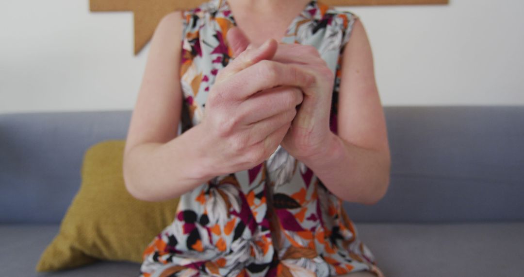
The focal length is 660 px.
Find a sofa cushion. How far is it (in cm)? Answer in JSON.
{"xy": [105, 216], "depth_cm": 172.4}
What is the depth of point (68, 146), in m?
2.12
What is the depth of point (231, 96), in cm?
90.4
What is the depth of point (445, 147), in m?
2.08
